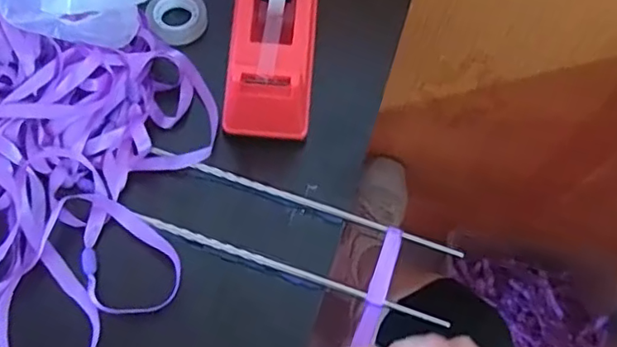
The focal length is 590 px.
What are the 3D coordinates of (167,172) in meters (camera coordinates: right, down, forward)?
(-0.098, -0.001, 0.403)

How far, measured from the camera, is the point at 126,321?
1.202 ft

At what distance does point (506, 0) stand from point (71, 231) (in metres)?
0.491

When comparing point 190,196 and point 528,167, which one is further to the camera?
point 528,167

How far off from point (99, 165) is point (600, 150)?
684mm

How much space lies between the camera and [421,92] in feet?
2.636

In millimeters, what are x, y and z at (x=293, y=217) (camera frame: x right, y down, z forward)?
(-11, 29, 400)

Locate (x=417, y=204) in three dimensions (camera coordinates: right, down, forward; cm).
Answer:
(20.5, 5.7, 112.5)

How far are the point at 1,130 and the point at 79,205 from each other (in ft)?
0.235

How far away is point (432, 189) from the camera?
1094 millimetres

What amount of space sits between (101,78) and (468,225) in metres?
0.839

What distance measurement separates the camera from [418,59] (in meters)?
0.755

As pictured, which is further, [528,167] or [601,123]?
[528,167]

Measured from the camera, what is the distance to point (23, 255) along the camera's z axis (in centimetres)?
37.1

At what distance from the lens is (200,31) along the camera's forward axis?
1.526ft

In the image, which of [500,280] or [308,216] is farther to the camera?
[500,280]

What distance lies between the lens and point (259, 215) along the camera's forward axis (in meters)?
0.402

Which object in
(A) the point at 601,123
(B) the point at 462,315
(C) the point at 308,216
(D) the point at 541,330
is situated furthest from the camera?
(D) the point at 541,330

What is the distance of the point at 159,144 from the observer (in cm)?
43.4

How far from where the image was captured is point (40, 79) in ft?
1.312

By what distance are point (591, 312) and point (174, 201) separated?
896mm

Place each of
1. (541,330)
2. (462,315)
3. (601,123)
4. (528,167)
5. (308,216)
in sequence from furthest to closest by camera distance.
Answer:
(541,330) → (528,167) → (601,123) → (462,315) → (308,216)

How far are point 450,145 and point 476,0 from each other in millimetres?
404
